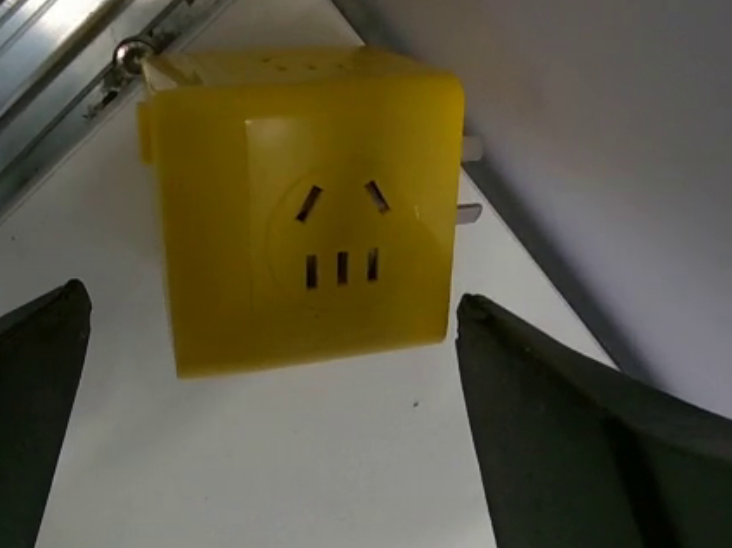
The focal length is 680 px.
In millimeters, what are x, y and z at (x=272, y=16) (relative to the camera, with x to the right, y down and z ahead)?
(-23, -64, 163)

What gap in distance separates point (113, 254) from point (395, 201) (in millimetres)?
87

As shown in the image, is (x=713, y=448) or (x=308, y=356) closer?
(x=713, y=448)

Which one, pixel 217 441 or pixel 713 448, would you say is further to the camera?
pixel 217 441

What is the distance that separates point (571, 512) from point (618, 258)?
4.63 inches

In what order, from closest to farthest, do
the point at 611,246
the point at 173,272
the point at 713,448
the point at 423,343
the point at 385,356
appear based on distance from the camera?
the point at 713,448 < the point at 173,272 < the point at 423,343 < the point at 611,246 < the point at 385,356

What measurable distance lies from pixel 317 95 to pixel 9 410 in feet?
0.244

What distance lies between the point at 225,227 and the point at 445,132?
4.5 cm

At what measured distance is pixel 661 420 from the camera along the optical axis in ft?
0.274

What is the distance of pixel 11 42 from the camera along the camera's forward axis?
14.4 centimetres

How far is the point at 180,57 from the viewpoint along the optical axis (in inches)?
5.83

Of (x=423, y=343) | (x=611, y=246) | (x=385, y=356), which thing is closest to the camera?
(x=423, y=343)

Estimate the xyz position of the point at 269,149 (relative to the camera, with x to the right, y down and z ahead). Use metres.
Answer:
(-0.017, -0.022, 0.117)

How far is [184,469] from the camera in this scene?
0.213 m

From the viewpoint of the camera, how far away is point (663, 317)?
20.8 centimetres

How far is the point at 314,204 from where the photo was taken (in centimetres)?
12.4

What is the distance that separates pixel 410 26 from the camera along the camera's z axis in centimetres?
16.5

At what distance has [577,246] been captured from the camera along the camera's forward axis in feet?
0.708

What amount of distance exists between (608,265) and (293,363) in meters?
0.116

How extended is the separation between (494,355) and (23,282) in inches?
4.82

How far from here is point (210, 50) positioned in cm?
15.9

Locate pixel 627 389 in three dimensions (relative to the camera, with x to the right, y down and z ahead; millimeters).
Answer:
(35, 15, 96)
